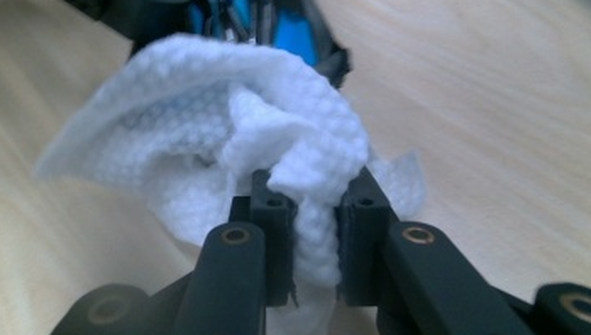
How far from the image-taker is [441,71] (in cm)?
13.2

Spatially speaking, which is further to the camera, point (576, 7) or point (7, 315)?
point (576, 7)

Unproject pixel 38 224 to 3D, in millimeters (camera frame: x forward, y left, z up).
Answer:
(122, 89, -20)

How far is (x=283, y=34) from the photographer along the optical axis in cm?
10.9

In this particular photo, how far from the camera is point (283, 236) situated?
2.48 inches

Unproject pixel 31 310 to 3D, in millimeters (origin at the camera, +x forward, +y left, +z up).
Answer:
(110, 82, -45)

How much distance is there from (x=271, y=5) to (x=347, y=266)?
8.5 centimetres

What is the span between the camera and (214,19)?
0.363 ft

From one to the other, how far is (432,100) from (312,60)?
52 mm

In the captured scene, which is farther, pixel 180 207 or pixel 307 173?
pixel 180 207

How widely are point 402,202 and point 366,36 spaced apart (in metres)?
0.070

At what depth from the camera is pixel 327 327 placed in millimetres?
97

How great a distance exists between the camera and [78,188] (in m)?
0.126

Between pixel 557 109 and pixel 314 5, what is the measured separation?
85mm

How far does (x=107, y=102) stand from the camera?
0.076m

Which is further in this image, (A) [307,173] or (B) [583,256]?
(B) [583,256]

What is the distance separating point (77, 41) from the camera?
0.514 ft
